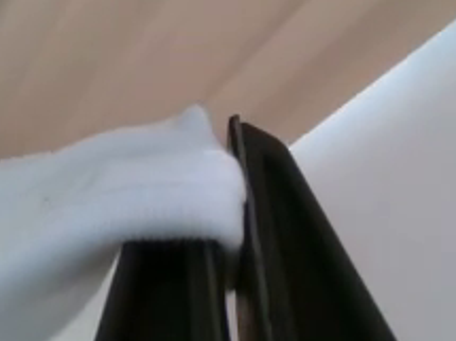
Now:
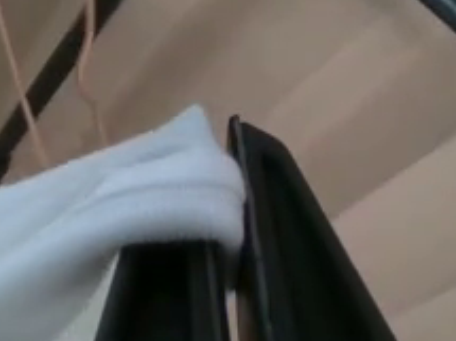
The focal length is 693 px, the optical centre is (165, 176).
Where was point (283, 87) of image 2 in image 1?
out of view
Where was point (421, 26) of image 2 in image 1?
out of view
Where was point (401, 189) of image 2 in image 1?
out of view
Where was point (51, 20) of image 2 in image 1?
out of view
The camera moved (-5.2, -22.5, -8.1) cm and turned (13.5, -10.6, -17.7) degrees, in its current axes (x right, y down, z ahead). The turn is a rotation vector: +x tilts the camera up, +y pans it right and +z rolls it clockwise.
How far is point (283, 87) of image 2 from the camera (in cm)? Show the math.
In image 1: out of view, so can't triangulate
Estimated depth ~ 73.0 cm
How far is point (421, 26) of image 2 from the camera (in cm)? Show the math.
In image 1: out of view, so can't triangulate
Estimated depth ~ 64.0 cm
